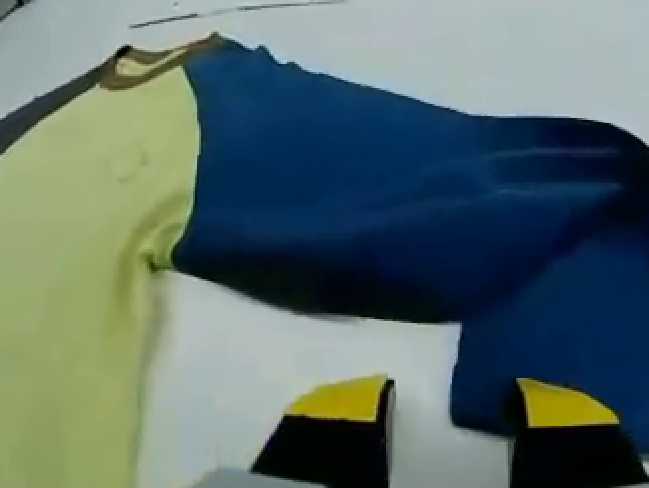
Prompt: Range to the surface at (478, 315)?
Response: about 139 mm

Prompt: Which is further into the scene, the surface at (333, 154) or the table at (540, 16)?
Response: the table at (540, 16)

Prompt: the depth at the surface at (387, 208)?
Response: about 164 mm

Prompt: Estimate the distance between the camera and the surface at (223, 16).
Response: about 379 mm

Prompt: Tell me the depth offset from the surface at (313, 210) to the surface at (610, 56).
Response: about 40 mm

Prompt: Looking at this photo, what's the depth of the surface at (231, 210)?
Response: about 192 mm

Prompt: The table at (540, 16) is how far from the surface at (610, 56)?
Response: about 77 mm

